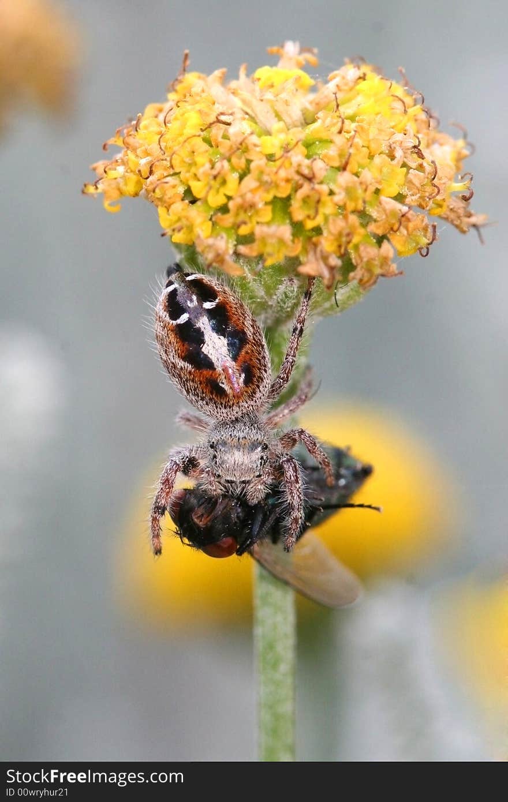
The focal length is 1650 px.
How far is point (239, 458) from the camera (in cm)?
5.0
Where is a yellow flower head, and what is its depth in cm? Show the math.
Position in the image: (292, 170)
Opposite edges: (96, 164), (469, 183)
Size in pixels = sqrt((469 - 96)^2 + (183 - 164)^2) = 373 px
Physical size ≈ 1.1 cm
Depth = focal length * physical size / size in pixels = 1650 * 1.1 / 373 = 4.9 cm
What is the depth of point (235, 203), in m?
0.047
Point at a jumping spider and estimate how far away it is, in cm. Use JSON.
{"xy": [230, 398], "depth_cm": 4.9}
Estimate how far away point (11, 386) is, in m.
0.064
